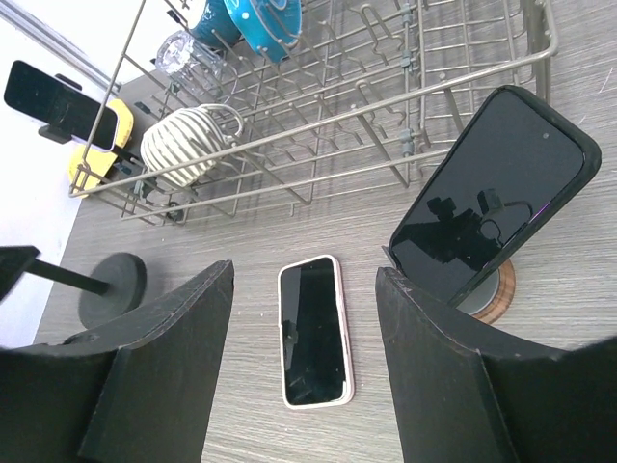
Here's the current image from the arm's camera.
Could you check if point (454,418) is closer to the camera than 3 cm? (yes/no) No
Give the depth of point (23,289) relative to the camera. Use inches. Roughly 28.3 in
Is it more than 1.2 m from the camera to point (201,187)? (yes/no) No
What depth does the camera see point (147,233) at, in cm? Roughly 61.0 cm
